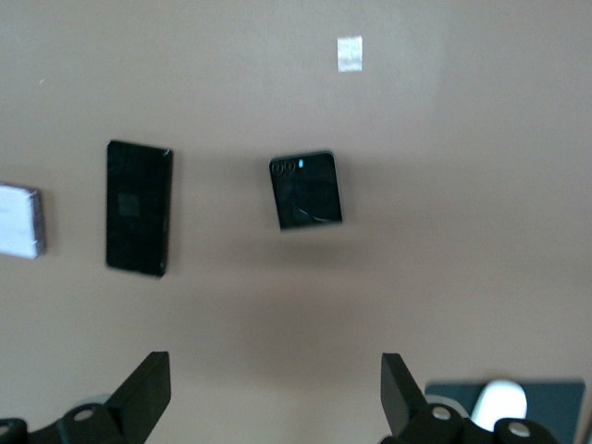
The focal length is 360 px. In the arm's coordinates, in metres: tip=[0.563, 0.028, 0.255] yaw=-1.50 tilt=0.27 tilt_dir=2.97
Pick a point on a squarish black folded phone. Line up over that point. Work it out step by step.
Squarish black folded phone: pixel (307, 189)
Spot straight below the gripper: (304, 203)
Offset right in the picture ≈ 0.004 m
Offset up in the picture ≈ 0.017 m
Picture right, in the arm's axes = (cos(yaw), sin(yaw)) = (cos(-1.50), sin(-1.50)) = (0.071, -0.997)
Picture up, in the arm's axes = (-sin(yaw), cos(yaw)) = (0.997, 0.071)
Move = offset right * picture right + offset up * picture up = 0.004 * (0.071, -0.997) + 0.017 * (0.997, 0.071) = (0.017, -0.003) m
Goal = tip + move = (0.563, 0.028) + (0.017, -0.003) = (0.580, 0.025) m
Length of the move = sqrt(0.017^2 + (-0.003)^2) = 0.017 m
Already lined up (within 0.02 m)? 0.017 < 0.02, so yes
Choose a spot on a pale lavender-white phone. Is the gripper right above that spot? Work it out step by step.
Pale lavender-white phone: pixel (18, 220)
Spot straight below the gripper: (304, 203)
Offset right in the picture ≈ -0.335 m
Offset up in the picture ≈ -0.017 m
Picture right, in the arm's axes = (cos(yaw), sin(yaw)) = (cos(-1.50), sin(-1.50)) = (0.071, -0.997)
Picture up, in the arm's axes = (-sin(yaw), cos(yaw)) = (0.997, 0.071)
Move = offset right * picture right + offset up * picture up = -0.335 * (0.071, -0.997) + (-0.017) * (0.997, 0.071) = (-0.041, 0.333) m
Goal = tip + move = (0.563, 0.028) + (-0.041, 0.333) = (0.522, 0.361) m
Length of the move = sqrt((-0.041)^2 + 0.333^2) = 0.336 m
Lined up (within 0.02 m)? 0.336 >= 0.02, so no
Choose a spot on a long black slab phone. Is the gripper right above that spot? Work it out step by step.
Long black slab phone: pixel (139, 208)
Spot straight below the gripper: (304, 203)
Offset right in the picture ≈ -0.189 m
Offset up in the picture ≈ -0.005 m
Picture right, in the arm's axes = (cos(yaw), sin(yaw)) = (cos(-1.50), sin(-1.50)) = (0.071, -0.997)
Picture up, in the arm's axes = (-sin(yaw), cos(yaw)) = (0.997, 0.071)
Move = offset right * picture right + offset up * picture up = -0.189 * (0.071, -0.997) + (-0.005) * (0.997, 0.071) = (-0.018, 0.188) m
Goal = tip + move = (0.563, 0.028) + (-0.018, 0.188) = (0.545, 0.216) m
Length of the move = sqrt((-0.018)^2 + 0.188^2) = 0.189 m
Lined up (within 0.02 m)? 0.189 >= 0.02, so no
